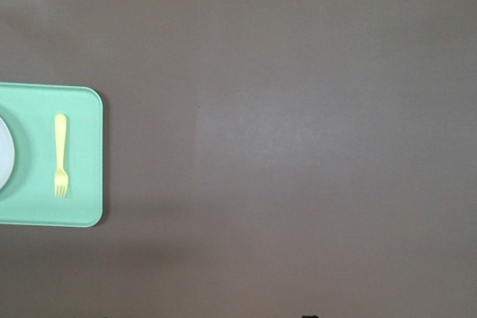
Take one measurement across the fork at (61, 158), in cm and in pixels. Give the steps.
Physical span ≈ 15.9 cm
Edges: (61, 114), (61, 197)
Apparent span = 197 - 114 = 83 px
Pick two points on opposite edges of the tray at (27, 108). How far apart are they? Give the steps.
Physical span ≈ 26.5 cm
Edges: (29, 84), (29, 223)
Apparent span = 223 - 84 = 139 px
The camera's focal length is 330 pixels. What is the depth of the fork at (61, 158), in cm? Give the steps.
Distance = focal length * physical span / apparent span = 330 * 15.9 / 83 = 63.2 cm
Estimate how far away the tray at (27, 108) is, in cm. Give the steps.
Distance = focal length * physical span / apparent span = 330 * 26.5 / 139 = 62.9 cm
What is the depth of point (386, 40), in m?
0.610
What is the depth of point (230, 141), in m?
0.628
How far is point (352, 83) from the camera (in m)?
0.619
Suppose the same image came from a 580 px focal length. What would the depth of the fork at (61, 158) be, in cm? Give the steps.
Distance = focal length * physical span / apparent span = 580 * 15.9 / 83 = 111.1 cm
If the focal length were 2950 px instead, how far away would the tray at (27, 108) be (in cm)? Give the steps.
Distance = focal length * physical span / apparent span = 2950 * 26.5 / 139 = 562.4 cm
